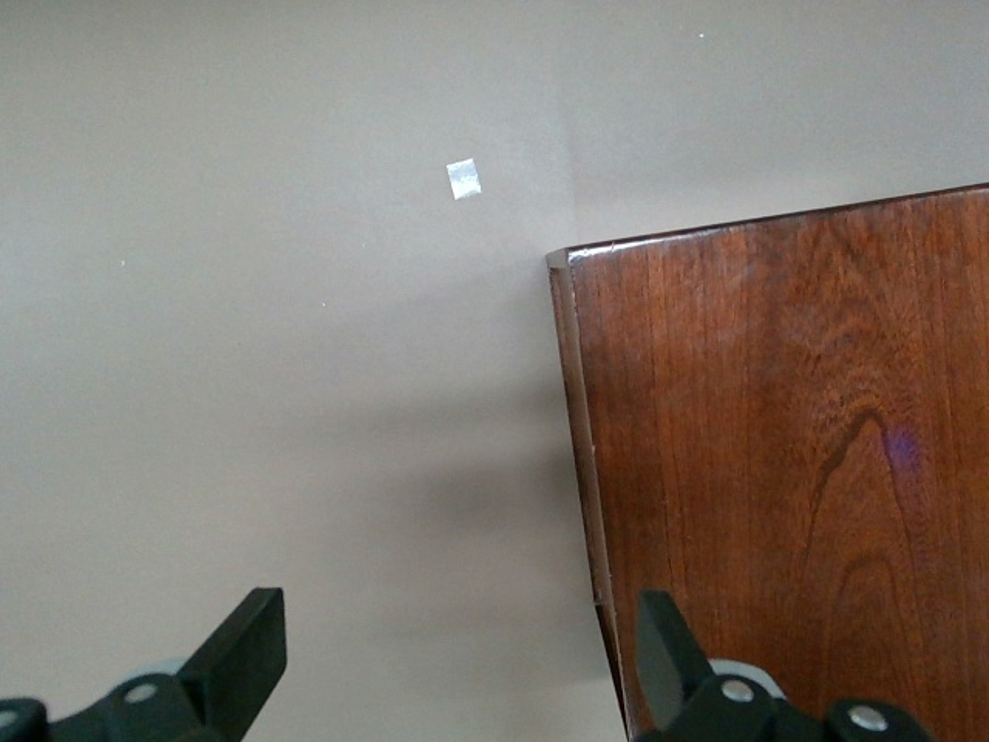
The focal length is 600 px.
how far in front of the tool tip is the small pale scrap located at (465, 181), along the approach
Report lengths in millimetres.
370 mm

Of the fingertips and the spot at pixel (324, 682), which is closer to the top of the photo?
the fingertips

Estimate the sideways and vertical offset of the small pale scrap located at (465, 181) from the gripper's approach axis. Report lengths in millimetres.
left: 19 mm, up: 199 mm

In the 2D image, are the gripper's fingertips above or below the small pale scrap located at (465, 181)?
below

